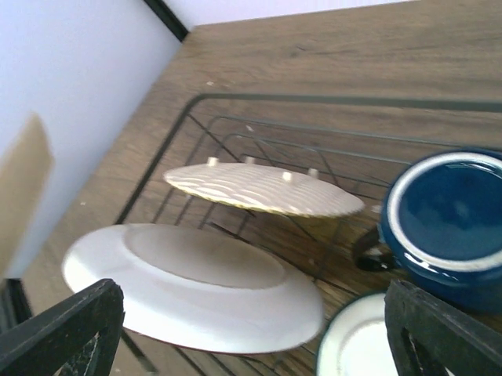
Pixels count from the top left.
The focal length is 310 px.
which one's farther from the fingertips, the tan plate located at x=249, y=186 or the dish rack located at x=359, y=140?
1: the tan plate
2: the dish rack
2
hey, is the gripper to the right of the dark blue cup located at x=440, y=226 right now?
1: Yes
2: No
2
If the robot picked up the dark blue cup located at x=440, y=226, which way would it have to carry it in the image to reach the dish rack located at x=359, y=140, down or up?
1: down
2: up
2
